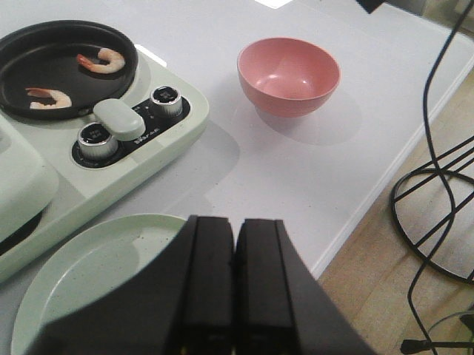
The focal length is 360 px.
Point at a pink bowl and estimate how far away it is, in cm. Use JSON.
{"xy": [289, 75], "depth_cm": 52.1}
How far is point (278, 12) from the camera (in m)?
0.676
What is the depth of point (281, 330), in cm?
6.9
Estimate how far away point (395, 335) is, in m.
1.087
